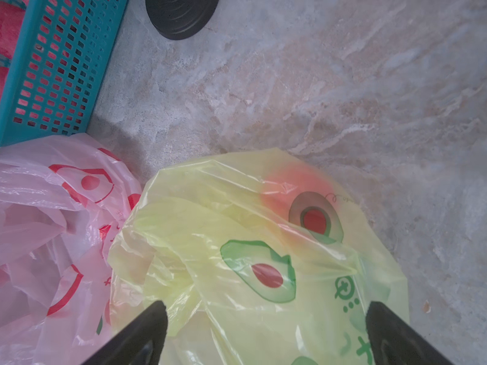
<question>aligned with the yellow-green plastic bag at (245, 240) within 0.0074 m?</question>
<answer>No.</answer>
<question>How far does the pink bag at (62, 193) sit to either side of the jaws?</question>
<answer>The left/right displacement of the pink bag at (62, 193) relative to the tool tip is 0.277 m left.</answer>
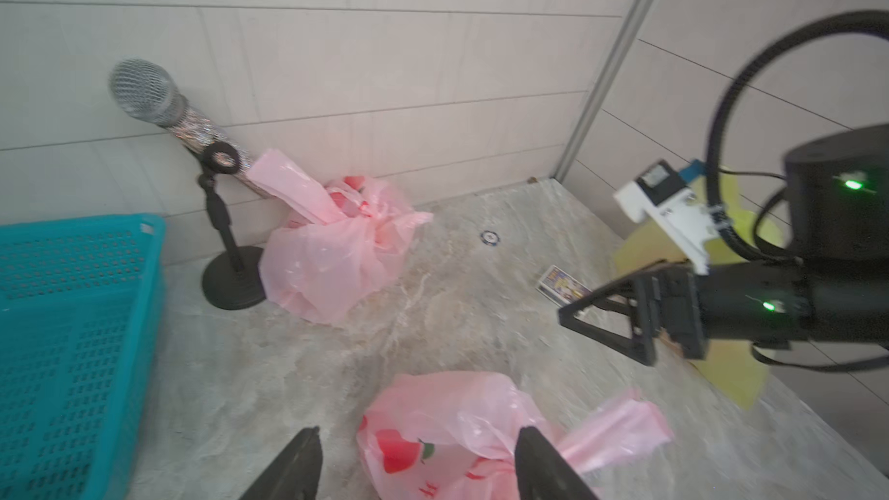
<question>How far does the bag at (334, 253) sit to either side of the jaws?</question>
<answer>The left/right displacement of the bag at (334, 253) relative to the tool tip is 0.114 m left.</answer>
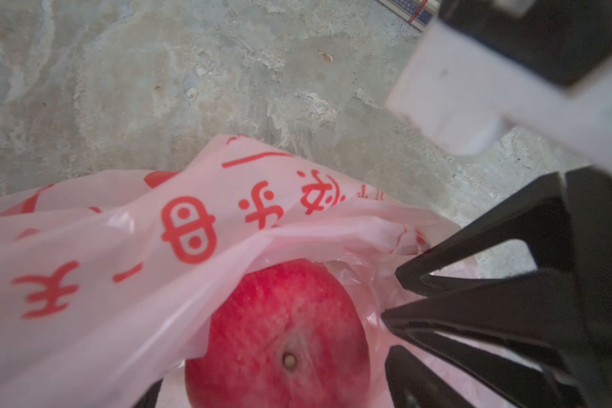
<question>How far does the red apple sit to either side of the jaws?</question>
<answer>The left/right displacement of the red apple relative to the tool tip is 0.003 m right.</answer>
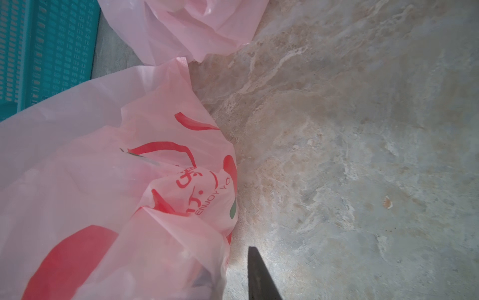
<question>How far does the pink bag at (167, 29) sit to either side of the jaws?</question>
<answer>The left/right displacement of the pink bag at (167, 29) relative to the tool tip is 0.071 m left.</answer>
